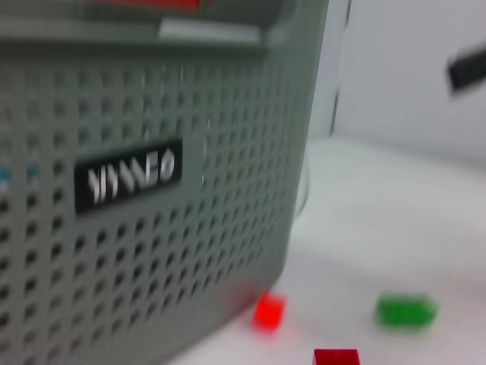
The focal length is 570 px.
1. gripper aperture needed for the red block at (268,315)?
Around 1.6 cm
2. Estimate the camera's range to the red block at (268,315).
Around 33.0 cm
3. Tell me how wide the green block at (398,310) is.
Around 2.0 cm
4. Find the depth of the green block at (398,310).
Around 34.6 cm
